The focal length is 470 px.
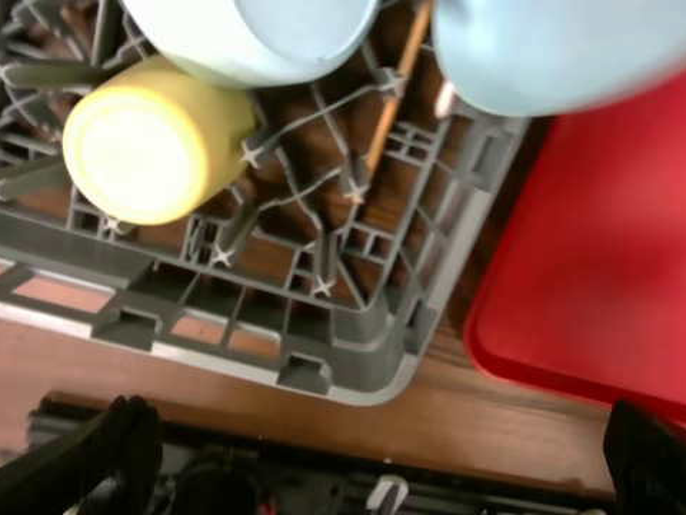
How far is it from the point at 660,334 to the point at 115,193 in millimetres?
400

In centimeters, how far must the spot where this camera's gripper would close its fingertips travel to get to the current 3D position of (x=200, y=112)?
15.3

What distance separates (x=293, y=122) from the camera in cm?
28.2

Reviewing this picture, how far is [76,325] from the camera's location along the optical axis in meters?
0.24

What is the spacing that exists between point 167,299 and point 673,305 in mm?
376

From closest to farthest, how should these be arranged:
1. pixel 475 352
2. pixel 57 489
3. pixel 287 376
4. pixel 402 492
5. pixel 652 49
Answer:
pixel 57 489 < pixel 652 49 < pixel 287 376 < pixel 475 352 < pixel 402 492

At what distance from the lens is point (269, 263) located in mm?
324

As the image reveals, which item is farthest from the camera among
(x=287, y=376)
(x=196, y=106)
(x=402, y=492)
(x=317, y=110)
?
(x=402, y=492)

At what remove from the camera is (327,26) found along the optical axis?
7.85 inches

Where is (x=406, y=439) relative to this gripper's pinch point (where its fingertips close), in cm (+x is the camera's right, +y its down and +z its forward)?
(4.8, 12.3, 30.1)

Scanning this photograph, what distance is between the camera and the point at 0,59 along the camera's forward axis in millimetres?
267

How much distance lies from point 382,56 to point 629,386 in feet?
1.11

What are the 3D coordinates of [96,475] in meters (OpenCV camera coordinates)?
(-0.041, 0.036, 0.080)

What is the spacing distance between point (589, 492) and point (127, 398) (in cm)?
42.5

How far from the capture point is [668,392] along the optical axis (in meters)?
0.38

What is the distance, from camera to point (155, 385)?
0.37 metres

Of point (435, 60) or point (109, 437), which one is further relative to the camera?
point (435, 60)

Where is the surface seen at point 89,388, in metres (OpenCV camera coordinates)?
(-0.191, 0.099, 0.368)

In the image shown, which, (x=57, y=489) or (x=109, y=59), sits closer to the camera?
(x=57, y=489)

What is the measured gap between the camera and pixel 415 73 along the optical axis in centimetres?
28.1

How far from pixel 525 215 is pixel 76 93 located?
0.29m

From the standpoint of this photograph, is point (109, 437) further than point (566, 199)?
No

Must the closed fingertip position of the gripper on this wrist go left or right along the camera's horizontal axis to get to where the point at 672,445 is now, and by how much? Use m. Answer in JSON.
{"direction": "right", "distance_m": 0.045}

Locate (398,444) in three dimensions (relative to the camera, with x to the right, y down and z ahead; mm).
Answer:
(48, 161, 397)

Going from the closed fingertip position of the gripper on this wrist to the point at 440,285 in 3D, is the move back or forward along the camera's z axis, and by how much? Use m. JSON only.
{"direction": "forward", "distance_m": 0.137}

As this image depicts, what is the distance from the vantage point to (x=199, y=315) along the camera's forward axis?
27.5 cm

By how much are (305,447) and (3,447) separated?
234mm
